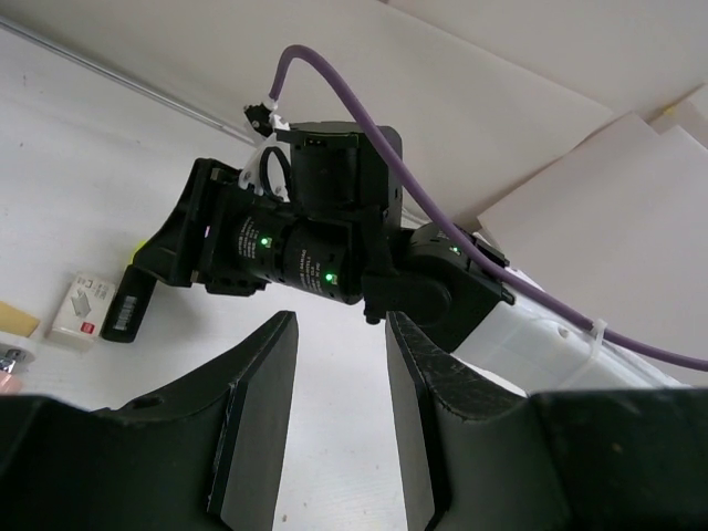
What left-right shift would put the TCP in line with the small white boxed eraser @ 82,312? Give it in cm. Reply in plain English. The sideways correction needed to align the end effector with the small white boxed eraser @ 82,312 is 20.0cm to the left.
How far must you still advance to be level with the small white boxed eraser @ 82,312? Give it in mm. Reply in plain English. The forward distance from the fingertips along the tool axis to the small white boxed eraser @ 82,312 is 99mm.
